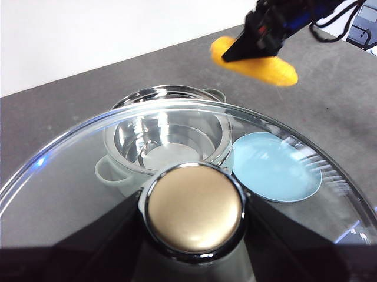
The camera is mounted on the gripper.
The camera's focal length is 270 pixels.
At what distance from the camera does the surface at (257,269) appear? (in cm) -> 10.3 cm.
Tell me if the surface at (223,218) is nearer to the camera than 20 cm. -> Yes.
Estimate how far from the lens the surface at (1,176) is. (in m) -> 0.582 m.
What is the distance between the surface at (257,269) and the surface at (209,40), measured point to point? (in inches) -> 38.3 in.
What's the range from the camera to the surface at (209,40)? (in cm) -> 98.0 cm.
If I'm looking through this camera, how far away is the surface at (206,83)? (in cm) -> 80.2 cm.
